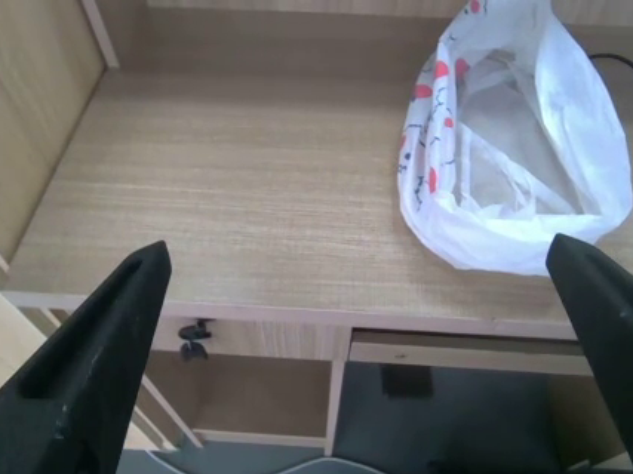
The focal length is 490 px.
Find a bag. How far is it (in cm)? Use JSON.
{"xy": [513, 165], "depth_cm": 50.6}
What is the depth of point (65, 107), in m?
0.522
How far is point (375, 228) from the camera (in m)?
0.470
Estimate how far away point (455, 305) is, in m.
0.427
